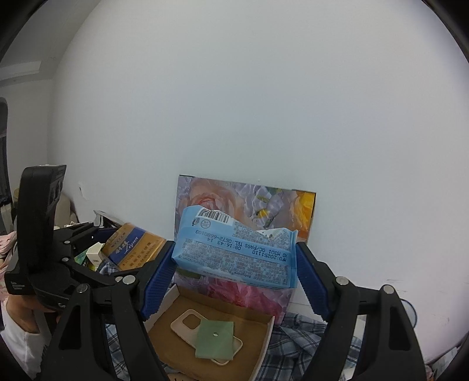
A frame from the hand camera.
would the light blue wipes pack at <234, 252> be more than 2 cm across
yep
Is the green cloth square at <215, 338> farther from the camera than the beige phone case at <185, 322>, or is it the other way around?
the beige phone case
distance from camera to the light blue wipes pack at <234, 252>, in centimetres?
9 cm
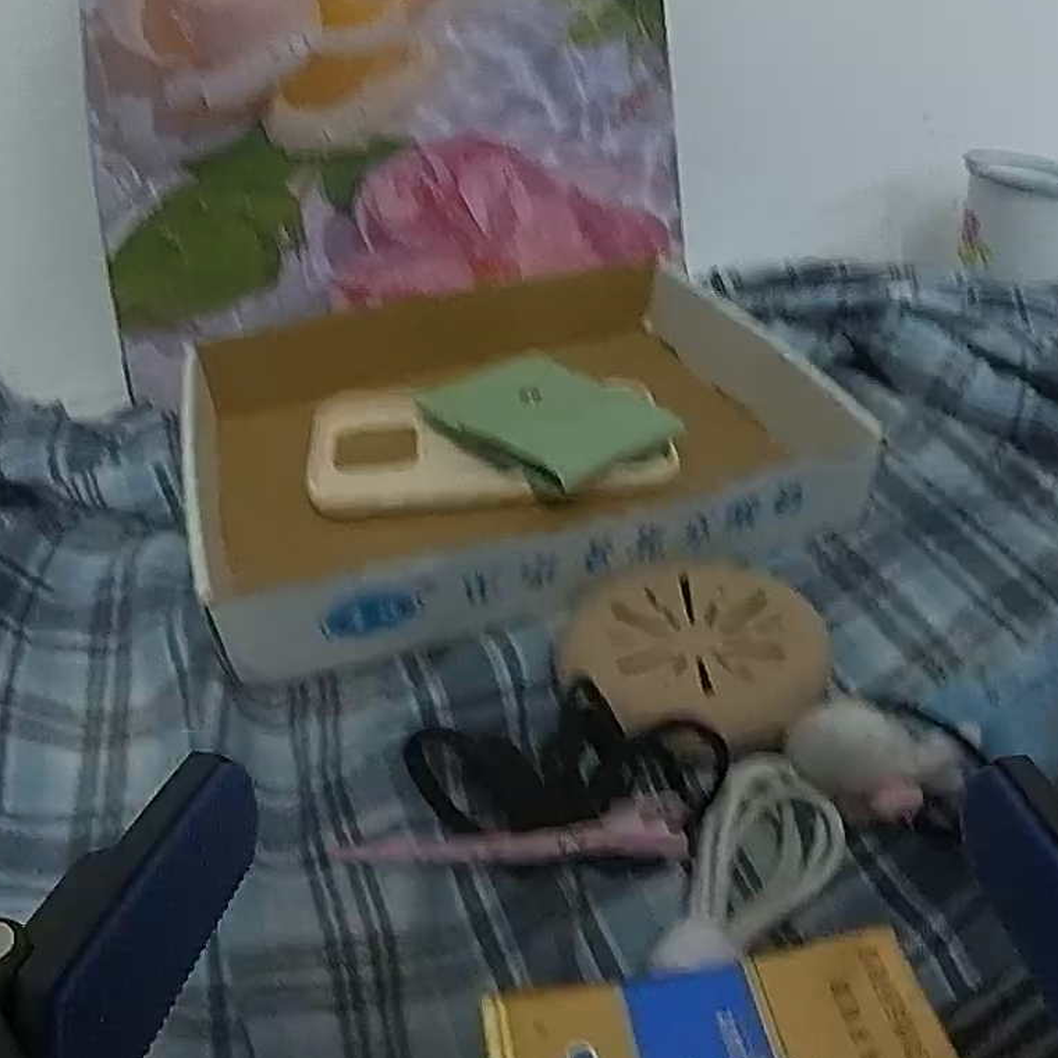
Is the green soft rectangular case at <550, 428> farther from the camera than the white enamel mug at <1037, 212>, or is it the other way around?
the white enamel mug
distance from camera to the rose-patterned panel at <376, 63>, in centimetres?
36 cm
